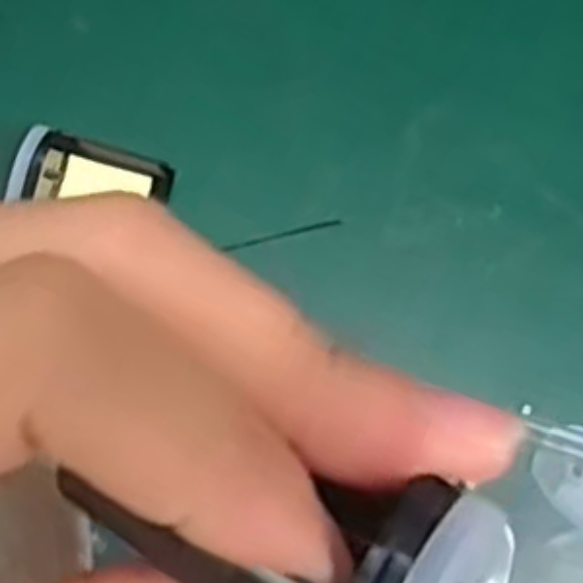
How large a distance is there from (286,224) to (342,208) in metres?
0.017

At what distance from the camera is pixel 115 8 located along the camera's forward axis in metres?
0.347

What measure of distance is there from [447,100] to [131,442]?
256mm

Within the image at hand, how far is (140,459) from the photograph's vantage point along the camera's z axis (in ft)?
0.331

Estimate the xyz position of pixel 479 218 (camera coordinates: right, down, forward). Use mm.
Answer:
(54, -21, 331)

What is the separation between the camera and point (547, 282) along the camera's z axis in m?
0.327

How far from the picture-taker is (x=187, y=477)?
0.336 feet

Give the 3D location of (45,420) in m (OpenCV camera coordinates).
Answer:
(-0.021, 0.011, 0.097)

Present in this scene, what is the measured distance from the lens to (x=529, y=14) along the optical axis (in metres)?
0.344

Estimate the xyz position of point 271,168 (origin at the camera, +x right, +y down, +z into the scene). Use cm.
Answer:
(-0.6, -3.7, 33.6)

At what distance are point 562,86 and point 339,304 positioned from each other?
9.6cm

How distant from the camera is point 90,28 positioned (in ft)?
1.133

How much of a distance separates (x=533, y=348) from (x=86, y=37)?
0.163m

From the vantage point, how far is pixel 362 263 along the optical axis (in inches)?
12.78

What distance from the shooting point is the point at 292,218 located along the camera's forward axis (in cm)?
32.9

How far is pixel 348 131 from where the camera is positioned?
0.338 meters

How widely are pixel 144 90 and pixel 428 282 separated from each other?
0.104m

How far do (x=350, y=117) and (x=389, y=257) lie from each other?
0.046 meters
